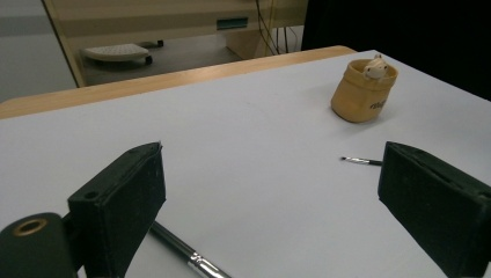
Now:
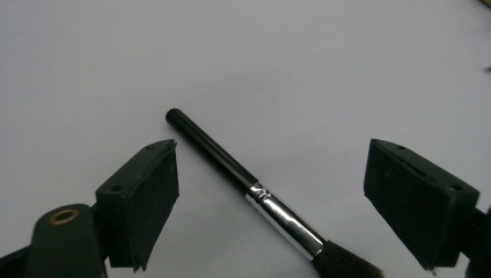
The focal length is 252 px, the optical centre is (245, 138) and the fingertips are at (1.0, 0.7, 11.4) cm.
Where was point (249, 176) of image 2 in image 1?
[190, 249]
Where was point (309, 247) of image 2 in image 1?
out of view
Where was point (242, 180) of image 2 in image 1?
[185, 252]
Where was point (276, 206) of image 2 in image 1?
[208, 269]
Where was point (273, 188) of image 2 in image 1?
[209, 254]
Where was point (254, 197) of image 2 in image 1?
[193, 262]
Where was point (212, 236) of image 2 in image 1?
out of view
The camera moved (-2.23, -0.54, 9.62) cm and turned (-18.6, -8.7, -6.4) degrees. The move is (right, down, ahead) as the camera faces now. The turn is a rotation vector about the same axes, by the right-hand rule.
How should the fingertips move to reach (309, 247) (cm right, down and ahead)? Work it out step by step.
Match in image 1: out of view, so can't triangulate
Depth by eye ≈ 12.8 cm
Right of the camera = (x - centre x) · depth / focal length = (309 - 245) · 12.8 / 252 = 3.3 cm
Down from the camera = (y - centre y) · depth / focal length = (247 - 138) · 12.8 / 252 = 5.5 cm
Offset = (right, down, depth) - fingertips = (3.3, 5.5, 12.8) - (1.0, 0.7, 11.4) = (2.3, 4.8, 1.4) cm
Between the fingers? no
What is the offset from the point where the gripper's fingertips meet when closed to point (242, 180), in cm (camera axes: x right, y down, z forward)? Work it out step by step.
Match in image 1: (185, 252)
Lens distortion: small
Corrected for the turn = (185, 252) rotated by (18.6, 8.7, 6.4) degrees = (221, 157)
Parallax in y = 157 - 180 = -23 px
Pixels from centre = 157 - 138 = 19 px
Depth = (focal length · move down - pixels from centre · move ahead) / parallax = (252 · (-0.54) - 19 · 9.62) / (-23) = (-136.08 - 182.78) / (-23) = -318.86 / (-23) = 13.9 cm
Right of the camera = (x - centre x) · depth / focal length = (242 - 245) · 13.9 / 252 = -0.2 cm
Down from the camera = (y - centre y) · depth / focal length = (180 - 138) · 13.9 / 252 = 2.3 cm
Offset = (right, down, depth) - fingertips = (-0.2, 2.3, 13.9) - (1.0, 0.7, 11.4) = (-1.2, 1.6, 2.5) cm
Between the fingers? no
